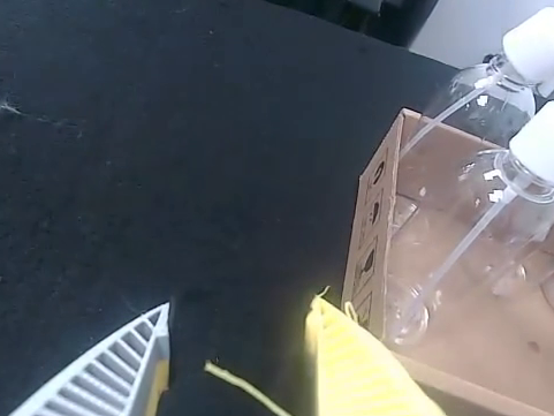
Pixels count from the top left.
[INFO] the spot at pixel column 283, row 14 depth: 0.407 m
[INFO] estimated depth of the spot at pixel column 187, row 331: 0.215 m
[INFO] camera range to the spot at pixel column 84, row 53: 0.309 m
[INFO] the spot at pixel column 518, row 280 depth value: 0.290 m
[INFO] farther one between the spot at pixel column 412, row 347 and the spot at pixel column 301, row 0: the spot at pixel column 301, row 0
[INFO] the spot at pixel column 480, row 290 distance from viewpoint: 0.278 m
